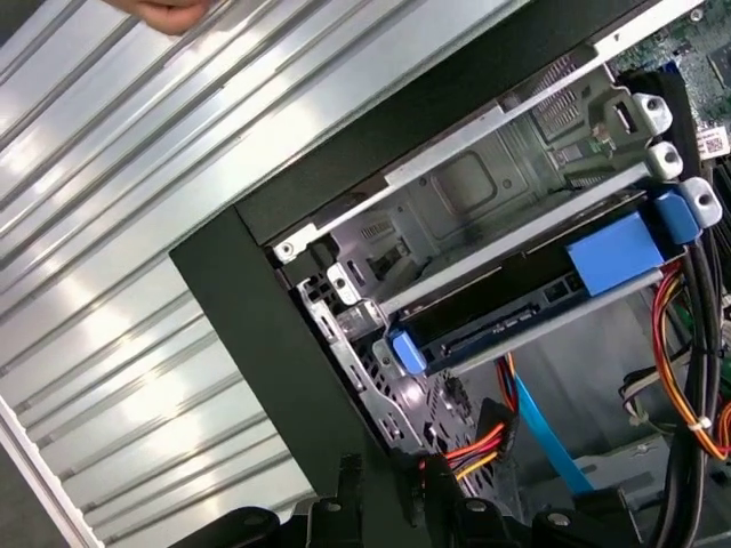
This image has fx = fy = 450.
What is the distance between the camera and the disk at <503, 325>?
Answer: 17.4 cm
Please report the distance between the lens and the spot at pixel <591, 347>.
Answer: 31.8 cm
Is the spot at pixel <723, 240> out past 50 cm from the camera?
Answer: nope
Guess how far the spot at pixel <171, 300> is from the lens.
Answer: 38.6 cm
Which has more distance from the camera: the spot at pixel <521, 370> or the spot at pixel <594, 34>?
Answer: the spot at pixel <521, 370>
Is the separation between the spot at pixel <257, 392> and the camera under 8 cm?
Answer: nope
